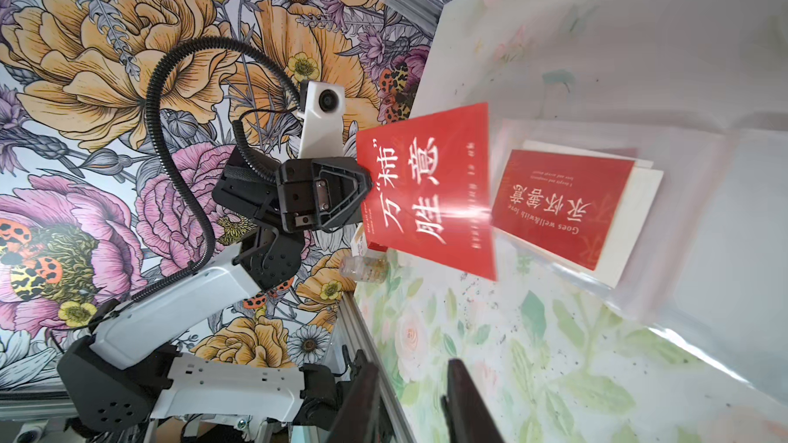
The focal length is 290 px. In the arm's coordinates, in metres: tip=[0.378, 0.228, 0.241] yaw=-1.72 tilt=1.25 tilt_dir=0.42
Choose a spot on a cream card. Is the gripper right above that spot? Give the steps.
Cream card: at (636, 222)
Going straight down, the gripper lands at: (700, 370)
Offset right in the picture ≈ -0.001 m
Offset up in the picture ≈ 0.100 m
Picture right, in the arm's axes = (cos(yaw), sin(yaw)) = (cos(-1.72), sin(-1.72)) = (-0.149, -0.989)
Picture up, in the arm's axes = (-sin(yaw), cos(yaw)) = (0.989, -0.149)
Move = offset right × picture right + offset up × picture up = -0.001 × (-0.149, -0.989) + 0.100 × (0.989, -0.149) = (0.099, -0.014) m
Target = tip + move = (0.378, 0.228) + (0.099, -0.014) = (0.477, 0.214) m
Length of the move = √(0.099² + (-0.014)²) = 0.100 m
Lined up (within 0.02 m)? 0.100 ≥ 0.02, so no
